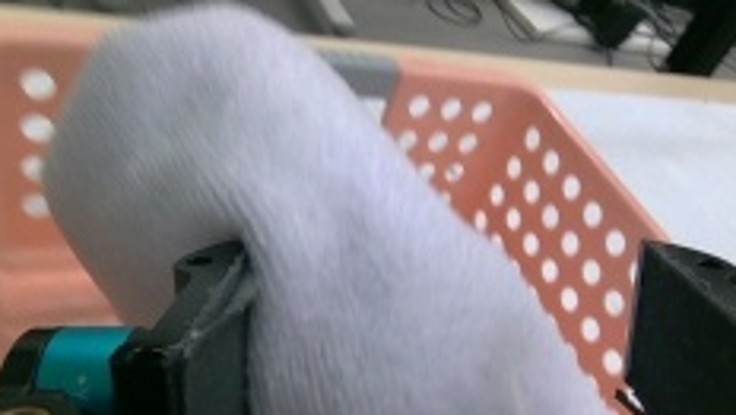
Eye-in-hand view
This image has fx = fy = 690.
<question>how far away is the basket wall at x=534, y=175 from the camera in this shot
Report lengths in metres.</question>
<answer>0.288 metres</answer>
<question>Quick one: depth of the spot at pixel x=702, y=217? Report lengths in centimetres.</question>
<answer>43.7 centimetres</answer>
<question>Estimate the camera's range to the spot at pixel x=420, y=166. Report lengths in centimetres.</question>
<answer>29.6 centimetres</answer>
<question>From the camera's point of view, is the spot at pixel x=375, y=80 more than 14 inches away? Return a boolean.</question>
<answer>False</answer>
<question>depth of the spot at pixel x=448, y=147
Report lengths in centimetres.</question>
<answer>29.5 centimetres</answer>
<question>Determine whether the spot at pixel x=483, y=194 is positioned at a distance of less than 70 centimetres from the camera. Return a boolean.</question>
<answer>True</answer>
